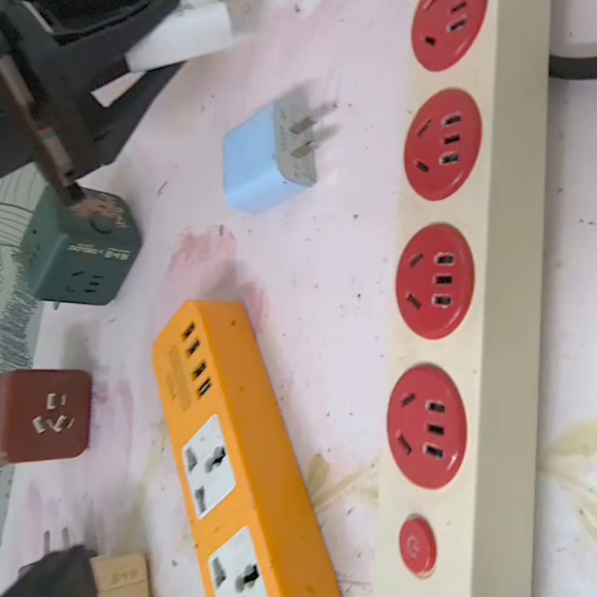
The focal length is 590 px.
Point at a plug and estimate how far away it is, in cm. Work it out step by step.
Position in the image: (270, 144)
Edge pixels: (224, 185), (312, 131)
Size in pixels = √((312 - 224)² + (185 - 131)²) = 103 px
Physical size ≈ 5.2 cm
Distance = focal length × physical size / size in pixels = 590 × 5.2 / 103 = 29.8 cm
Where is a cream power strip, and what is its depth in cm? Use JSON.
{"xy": [457, 478], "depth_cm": 18.4}
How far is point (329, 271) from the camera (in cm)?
29.0
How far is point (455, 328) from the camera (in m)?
0.194
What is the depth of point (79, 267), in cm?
39.5
